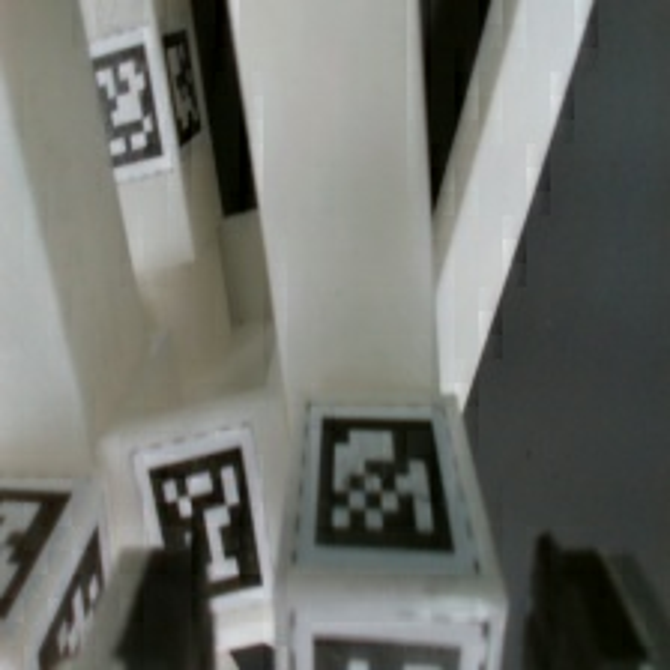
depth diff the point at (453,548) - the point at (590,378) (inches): -5.2
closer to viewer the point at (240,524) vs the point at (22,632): point at (22,632)
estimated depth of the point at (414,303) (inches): 3.4
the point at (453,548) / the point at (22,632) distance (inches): 2.5
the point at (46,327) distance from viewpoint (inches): 3.4
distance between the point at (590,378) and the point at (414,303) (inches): 5.7
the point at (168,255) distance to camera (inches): 6.0
